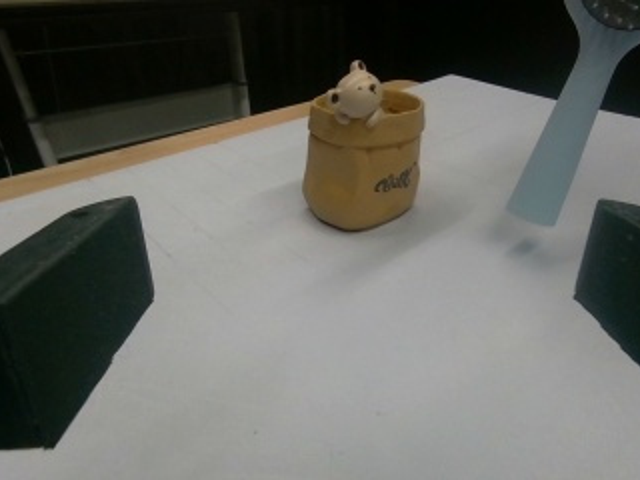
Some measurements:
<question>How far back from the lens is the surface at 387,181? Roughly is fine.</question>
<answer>28 centimeters</answer>
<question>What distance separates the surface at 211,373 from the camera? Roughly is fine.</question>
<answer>20 centimeters</answer>
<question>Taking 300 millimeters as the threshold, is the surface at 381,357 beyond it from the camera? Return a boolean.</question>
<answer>False</answer>
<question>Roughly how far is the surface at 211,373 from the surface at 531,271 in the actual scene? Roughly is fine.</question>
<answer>19 centimeters</answer>
